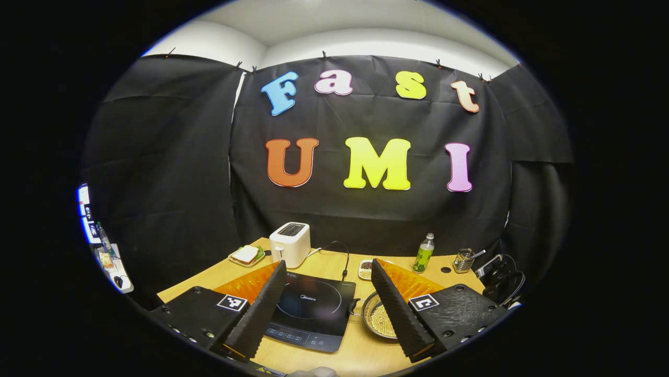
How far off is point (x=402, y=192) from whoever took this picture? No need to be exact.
78cm
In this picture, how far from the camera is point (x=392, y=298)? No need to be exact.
8cm
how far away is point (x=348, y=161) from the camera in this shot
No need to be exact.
81cm
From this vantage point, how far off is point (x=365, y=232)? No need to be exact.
83cm
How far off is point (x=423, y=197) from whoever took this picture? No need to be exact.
76cm
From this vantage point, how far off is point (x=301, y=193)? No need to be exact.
87cm
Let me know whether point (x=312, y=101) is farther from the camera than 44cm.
yes
